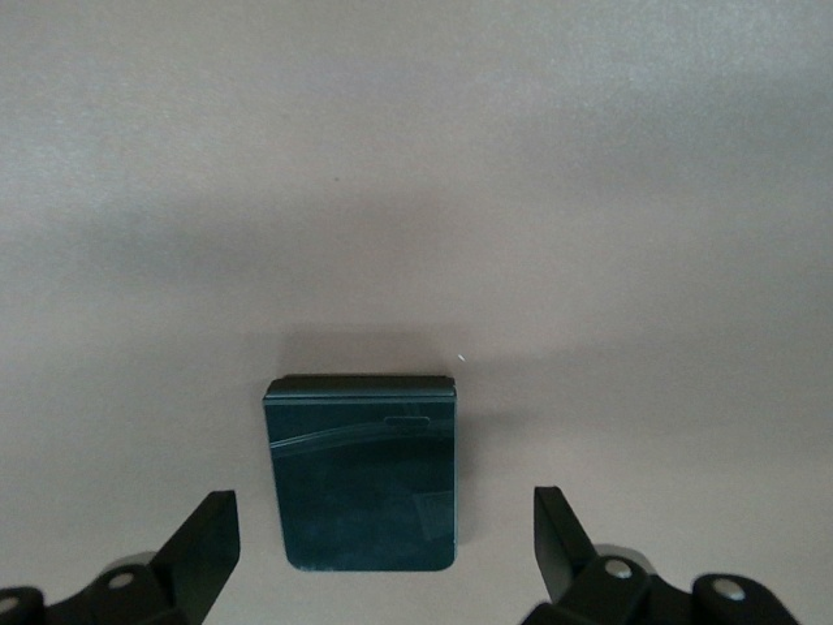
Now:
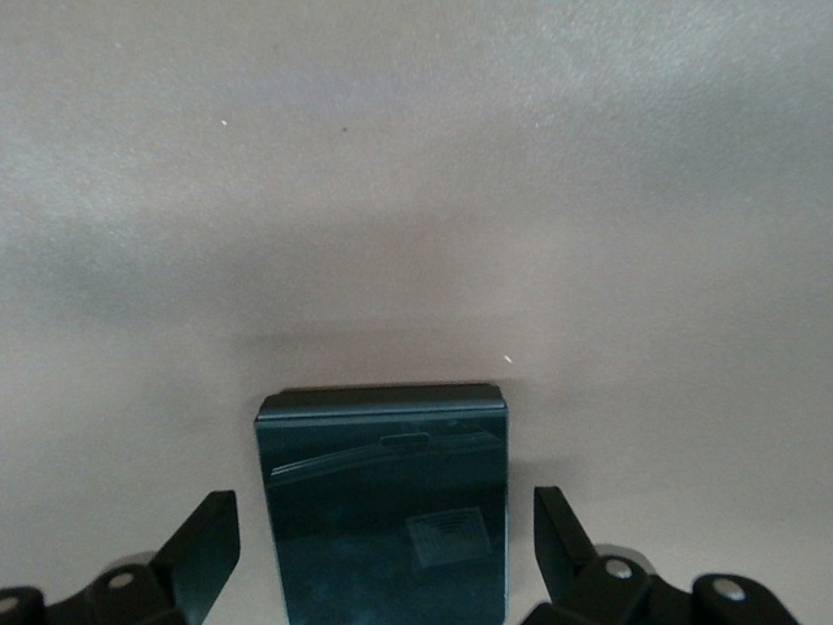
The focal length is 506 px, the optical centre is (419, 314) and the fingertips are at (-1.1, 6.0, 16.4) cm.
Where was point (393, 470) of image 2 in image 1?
[372, 444]
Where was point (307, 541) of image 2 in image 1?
[304, 500]
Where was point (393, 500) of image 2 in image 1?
[371, 467]
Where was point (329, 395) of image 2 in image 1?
[323, 381]
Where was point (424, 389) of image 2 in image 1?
[396, 379]
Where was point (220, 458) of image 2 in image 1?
[236, 427]
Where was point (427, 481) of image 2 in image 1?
[396, 451]
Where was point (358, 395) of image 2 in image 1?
[345, 382]
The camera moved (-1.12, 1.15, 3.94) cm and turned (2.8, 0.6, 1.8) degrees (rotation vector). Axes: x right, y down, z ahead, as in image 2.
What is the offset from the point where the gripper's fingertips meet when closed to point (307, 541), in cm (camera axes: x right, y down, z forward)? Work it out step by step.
In image 1: (304, 500)
Lens distortion: small
With the camera's turn undone = (304, 500) rotated by (-2.8, -0.6, -1.8) degrees = (303, 533)
Disparity in y = 533 - 541 = -8 px, too small to triangulate
Depth ~ 15.0 cm
Right of the camera = (x - centre x) * depth / focal length = (307 - 419) * 15.0 / 506 = -3.3 cm
Down from the camera = (y - centre y) * depth / focal length = (541 - 314) * 15.0 / 506 = 6.7 cm
Offset = (right, down, depth) - fingertips = (-3.3, 6.7, 15.0) - (-1.1, 6.0, 16.4) = (-2.2, 0.7, -1.4) cm
Would the fingertips close on that exact spot? maybe
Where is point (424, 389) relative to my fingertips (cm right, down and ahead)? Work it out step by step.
In image 1: (396, 379)
Lens distortion: small
With the camera's turn undone = (396, 379) rotated by (-2.8, -0.6, -1.8) degrees = (393, 405)
Disparity in x = 393 - 424 = -31 px
Pixels from centre = 393 - 419 = -26 px
Depth = (focal length * move right - pixels from centre * move ahead) / disparity = (506 * (-1.12) - (-26) * 3.94) / (-31) = (-566.72 - (-102.44)) / (-31) = -464.28 / (-31) = 15.0 cm
Right of the camera = (x - centre x) * depth / focal length = (424 - 419) * 15.0 / 506 = 0.1 cm
Down from the camera = (y - centre y) * depth / focal length = (389 - 314) * 15.0 / 506 = 2.2 cm
Offset = (right, down, depth) - fingertips = (0.1, 2.2, 15.0) - (-1.1, 6.0, 16.4) = (1.2, -3.8, -1.4) cm
Would the fingertips close on that exact spot? no
